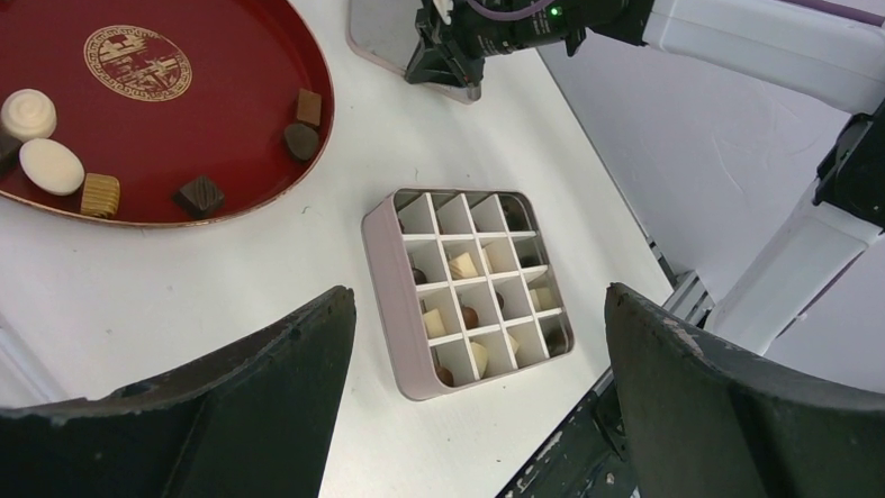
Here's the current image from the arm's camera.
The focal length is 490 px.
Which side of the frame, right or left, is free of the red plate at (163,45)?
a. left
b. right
b. right
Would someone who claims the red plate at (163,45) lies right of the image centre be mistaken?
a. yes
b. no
a. yes
